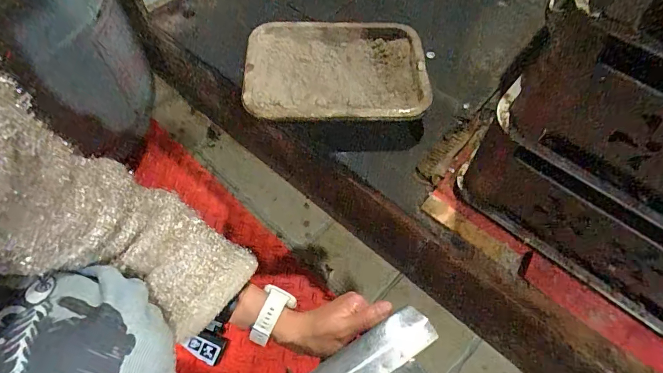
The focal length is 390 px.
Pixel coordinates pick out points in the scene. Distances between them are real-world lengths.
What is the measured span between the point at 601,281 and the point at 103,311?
1.605 ft

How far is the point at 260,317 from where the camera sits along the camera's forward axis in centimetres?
41.3

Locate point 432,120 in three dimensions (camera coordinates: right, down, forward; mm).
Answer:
(139, -90, 541)

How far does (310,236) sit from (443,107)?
30.5 centimetres

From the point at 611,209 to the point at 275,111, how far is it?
0.40 m

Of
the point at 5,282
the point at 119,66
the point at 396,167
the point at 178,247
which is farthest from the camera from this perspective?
the point at 119,66

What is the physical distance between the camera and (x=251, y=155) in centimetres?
77.4

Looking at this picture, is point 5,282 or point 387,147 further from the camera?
point 387,147

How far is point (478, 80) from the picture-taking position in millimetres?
676

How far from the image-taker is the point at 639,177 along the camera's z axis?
335 millimetres

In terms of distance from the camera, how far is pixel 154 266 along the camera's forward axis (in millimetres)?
385

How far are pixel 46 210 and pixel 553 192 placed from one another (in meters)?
0.46

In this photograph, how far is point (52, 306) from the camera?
0.30m

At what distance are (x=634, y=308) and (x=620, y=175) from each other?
17.9cm

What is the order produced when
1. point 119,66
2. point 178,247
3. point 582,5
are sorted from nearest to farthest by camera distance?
point 582,5, point 178,247, point 119,66

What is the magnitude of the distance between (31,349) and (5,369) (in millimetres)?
18

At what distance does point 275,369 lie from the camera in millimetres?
586

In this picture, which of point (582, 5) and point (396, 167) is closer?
point (582, 5)

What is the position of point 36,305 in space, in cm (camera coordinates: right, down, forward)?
(-22.4, 9.0, 29.8)

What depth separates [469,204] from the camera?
49.9cm

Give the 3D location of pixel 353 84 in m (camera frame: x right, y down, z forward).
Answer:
(0.033, -0.154, 0.596)

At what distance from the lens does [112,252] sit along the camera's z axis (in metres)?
0.36
